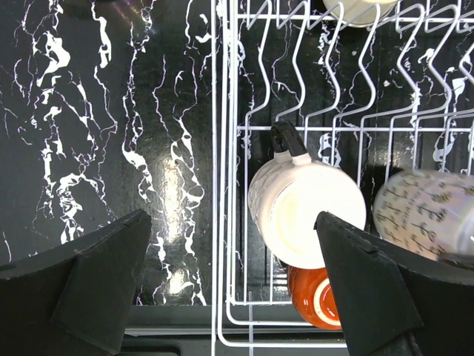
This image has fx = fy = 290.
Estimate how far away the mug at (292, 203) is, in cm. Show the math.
True size ≈ 7.3 cm
Edge pixels: (262, 237), (327, 165)
Size in pixels = √((327 - 262)² + (237 - 165)²) = 97 px
Depth = focal length · true size / size in pixels = 290 · 7.3 / 97 = 21.8 cm
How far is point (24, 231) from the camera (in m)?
0.33
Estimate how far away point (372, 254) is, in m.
0.09
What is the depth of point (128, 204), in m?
0.33
